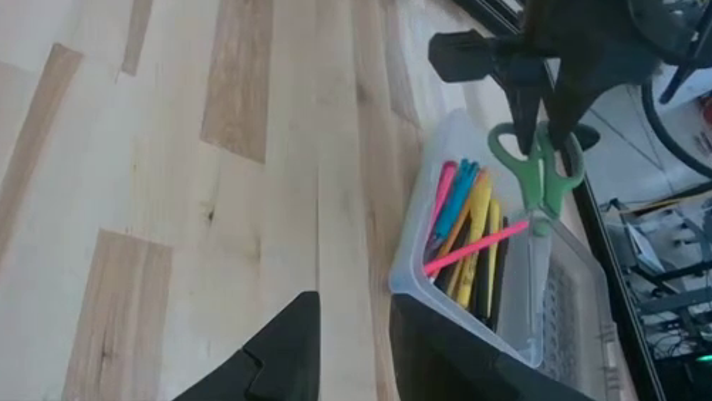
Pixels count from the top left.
Would the gripper still be short of the pink pencil located at (512, 229) after advancing 40 cm in the direction it points? Answer: No.
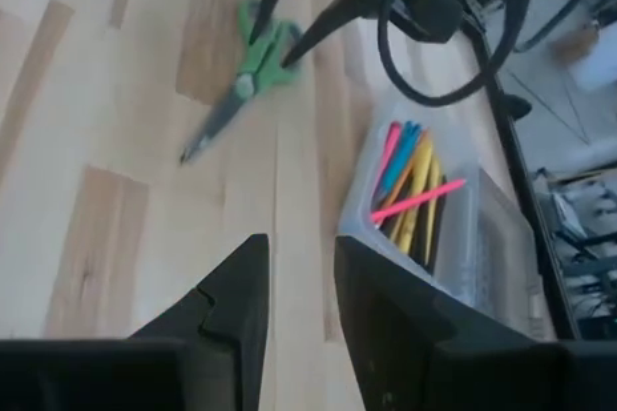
Would the gripper still be short of the pink pencil located at (410, 202) after advancing 50 cm in the direction it points? Answer: No.
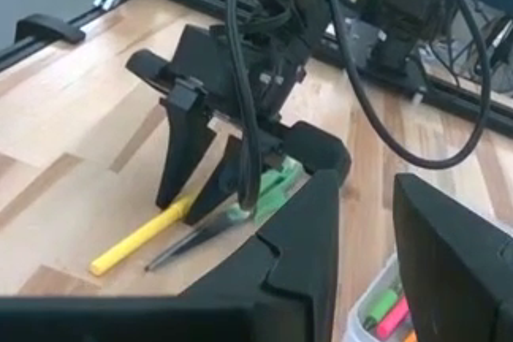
Would the gripper still be short of the pink pen after advancing 8 cm in the direction it points? Answer: Yes.
